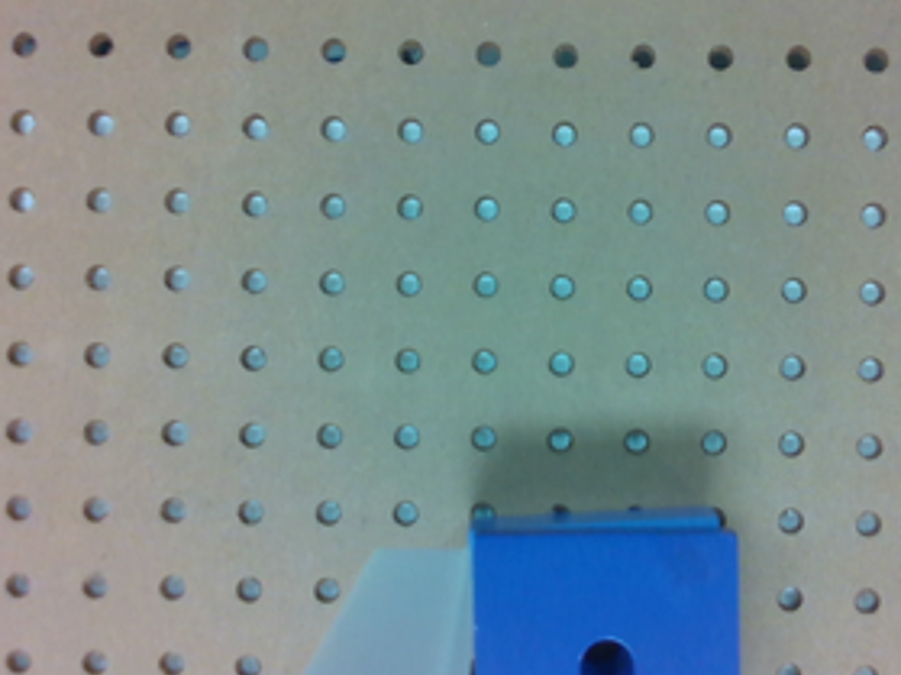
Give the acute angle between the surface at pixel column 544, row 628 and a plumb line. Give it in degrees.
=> 90 degrees
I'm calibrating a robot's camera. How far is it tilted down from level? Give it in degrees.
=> 86 degrees
